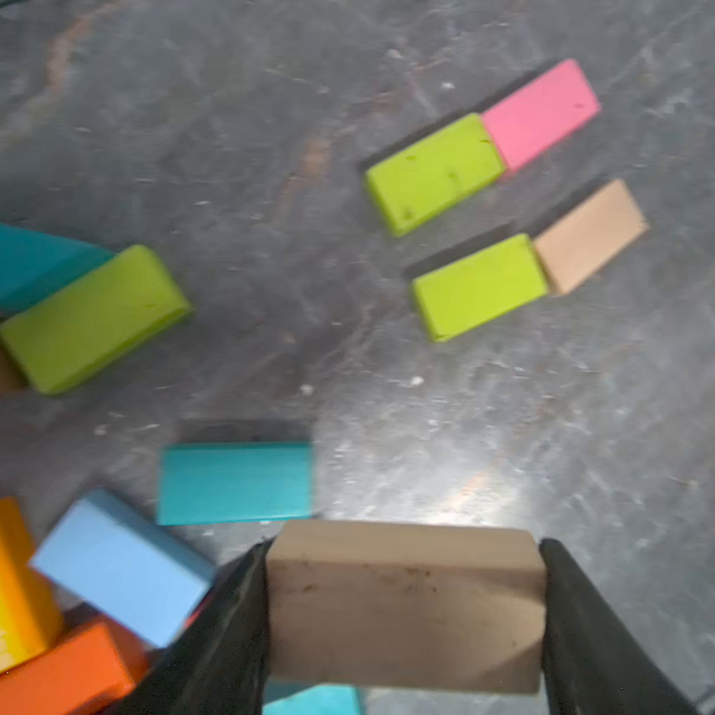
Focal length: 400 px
1 cm wide hole, the tan bar near column 591, row 236 pass or not
Return a boolean. False
How broad is the pink bar near column 539, row 115? Use cm. Reply in plain English. My estimate is 3.1 cm.
What distance is the tan bar near column 591, row 236 from the camera at? Use cm. Reply in plain English. Close to 20.0 cm.
What's the z-distance of the green bar near column 433, row 173 from the camera? Use cm. Reply in plain English. About 18.6 cm from the camera.
Which is at a greater distance from the camera, the plain wooden block or the teal triangle? Reply in plain English. Farther: the teal triangle
